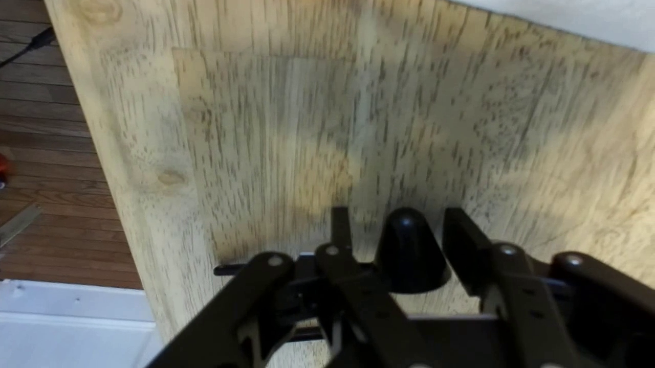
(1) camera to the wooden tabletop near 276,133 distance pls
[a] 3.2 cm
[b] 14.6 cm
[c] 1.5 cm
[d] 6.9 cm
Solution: b
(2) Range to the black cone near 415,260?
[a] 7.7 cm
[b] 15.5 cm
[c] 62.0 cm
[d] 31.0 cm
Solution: b
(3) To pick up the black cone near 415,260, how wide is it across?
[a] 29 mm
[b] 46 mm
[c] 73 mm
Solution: a
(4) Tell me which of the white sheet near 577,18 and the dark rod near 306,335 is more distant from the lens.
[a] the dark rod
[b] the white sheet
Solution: a
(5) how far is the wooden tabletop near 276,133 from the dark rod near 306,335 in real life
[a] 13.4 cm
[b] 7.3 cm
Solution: a
